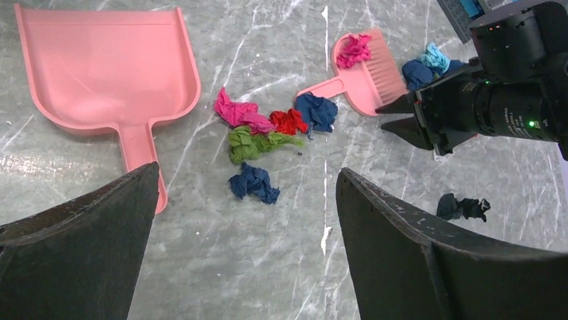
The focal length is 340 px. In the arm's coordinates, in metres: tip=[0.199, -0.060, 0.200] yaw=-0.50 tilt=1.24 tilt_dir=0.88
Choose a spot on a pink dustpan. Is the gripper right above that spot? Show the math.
Pink dustpan: pixel (111, 65)
Spot straight below the gripper: (152, 204)
Error right in the image ≈ -0.052 m
Error up in the image ≈ 0.124 m
Image right, in the arm's axes = (cos(yaw), sin(yaw)) = (cos(-0.50), sin(-0.50)) = (0.878, -0.479)
Image up, in the arm's axes = (-sin(yaw), cos(yaw)) = (0.479, 0.878)
Move = error right × image right + error up × image up = -0.052 × (0.878, -0.479) + 0.124 × (0.479, 0.878) = (0.014, 0.134) m
Goal = tip + move = (0.199, -0.060) + (0.014, 0.134) = (0.213, 0.074) m
Length of the move = √(0.014² + 0.134²) = 0.135 m
Lined up (within 0.02 m)? 0.135 ≥ 0.02, so no
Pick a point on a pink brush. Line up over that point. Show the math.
Pink brush: pixel (370, 83)
Spot straight below the gripper: (152, 204)
Error right in the image ≈ 0.271 m
Error up in the image ≈ 0.177 m
Image right, in the arm's axes = (cos(yaw), sin(yaw)) = (cos(-0.50), sin(-0.50)) = (0.878, -0.479)
Image up, in the arm's axes = (-sin(yaw), cos(yaw)) = (0.479, 0.878)
Move = error right × image right + error up × image up = 0.271 × (0.878, -0.479) + 0.177 × (0.479, 0.878) = (0.323, 0.026) m
Goal = tip + move = (0.199, -0.060) + (0.323, 0.026) = (0.522, -0.034) m
Length of the move = √(0.323² + 0.026²) = 0.324 m
Lined up already (within 0.02 m)? 0.324 ≥ 0.02, so no
